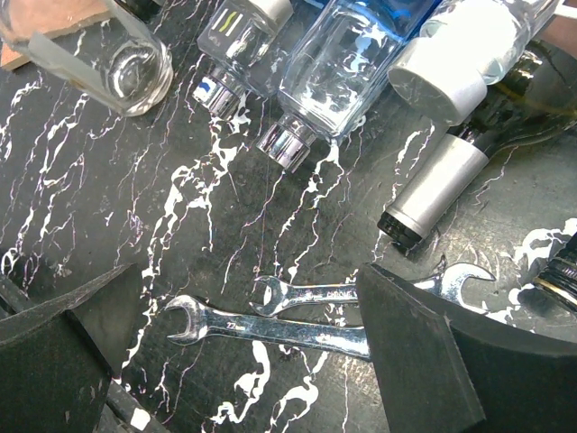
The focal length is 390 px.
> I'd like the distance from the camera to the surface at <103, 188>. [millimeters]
409 millimeters.
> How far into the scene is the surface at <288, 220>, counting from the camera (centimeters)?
32.2 centimeters.
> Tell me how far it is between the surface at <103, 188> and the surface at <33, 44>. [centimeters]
15.4 centimeters.
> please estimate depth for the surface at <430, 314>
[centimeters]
9.4 centimeters.
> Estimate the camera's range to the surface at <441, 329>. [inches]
3.4 inches.
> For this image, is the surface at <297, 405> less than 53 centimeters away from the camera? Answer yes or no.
Yes.
